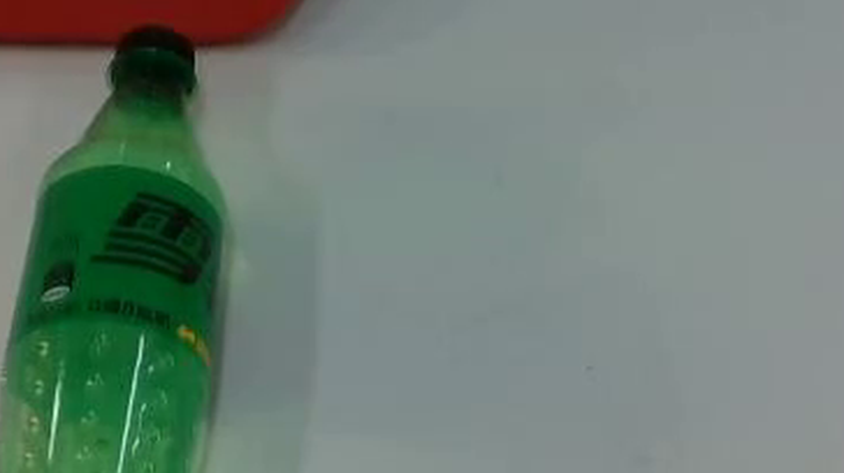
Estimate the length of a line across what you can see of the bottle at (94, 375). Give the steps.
Actual size ~ 6.0 cm
Edge pixels: (8, 358), (208, 398)
Size in pixels = sqrt((208 - 8)**2 + (398 - 358)**2) = 204 px
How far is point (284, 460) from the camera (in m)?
0.450
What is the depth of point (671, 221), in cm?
50.7
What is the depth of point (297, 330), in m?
0.482
